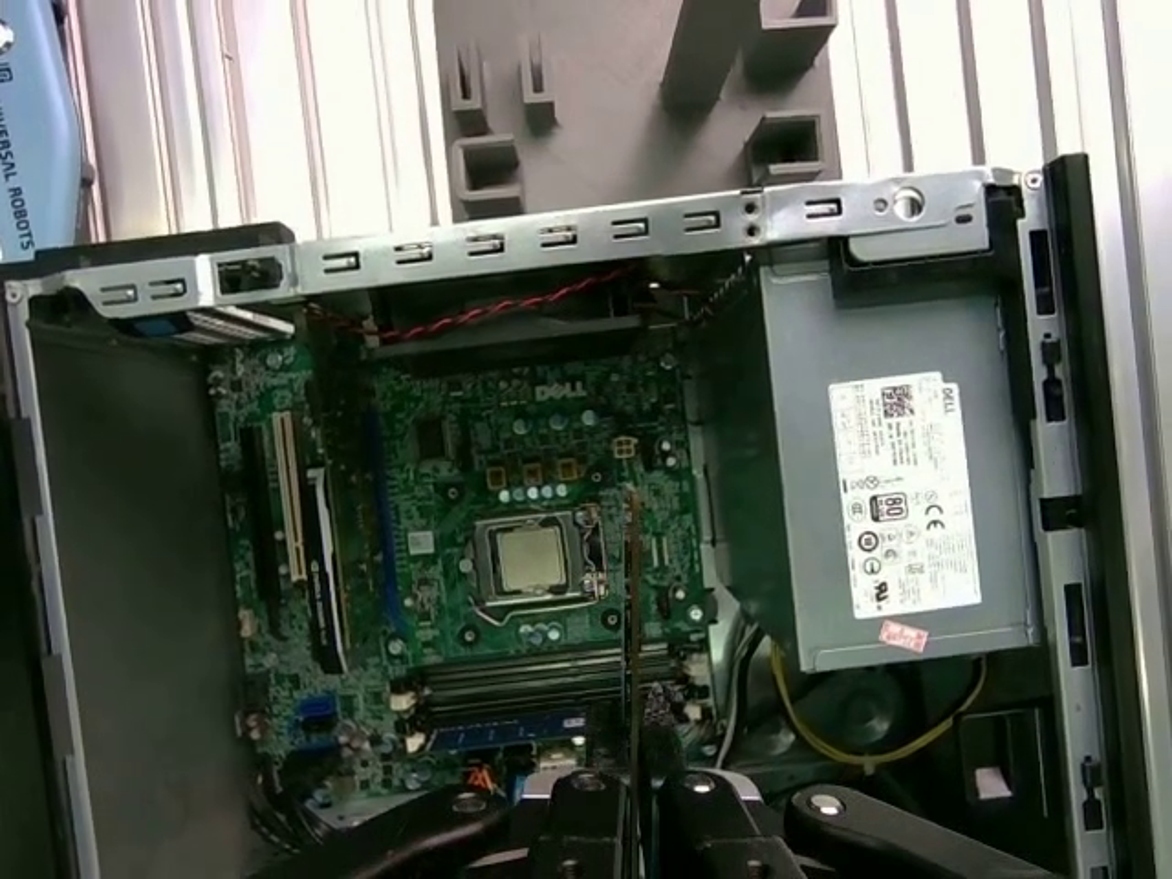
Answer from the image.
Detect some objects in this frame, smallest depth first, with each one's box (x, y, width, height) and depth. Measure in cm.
yellow cable: [771, 643, 216, 132], 33.1 cm
gray power supply unit: [4, 159, 1113, 720], 35.9 cm
green computer motherboard: [211, 342, 503, 460], 37.8 cm

